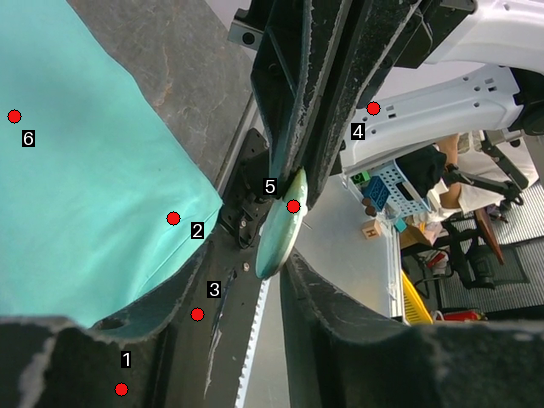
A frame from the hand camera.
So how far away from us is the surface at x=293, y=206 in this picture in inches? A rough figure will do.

Roughly 5 inches.

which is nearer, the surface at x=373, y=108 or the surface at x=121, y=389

The surface at x=121, y=389 is nearer.

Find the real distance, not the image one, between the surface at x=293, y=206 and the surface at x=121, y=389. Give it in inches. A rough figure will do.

About 3 inches.

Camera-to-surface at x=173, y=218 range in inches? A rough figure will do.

15 inches from the camera.

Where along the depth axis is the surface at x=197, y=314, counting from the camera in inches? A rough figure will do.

Its depth is about 4 inches.

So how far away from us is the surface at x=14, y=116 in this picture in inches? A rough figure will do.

Close to 11 inches.

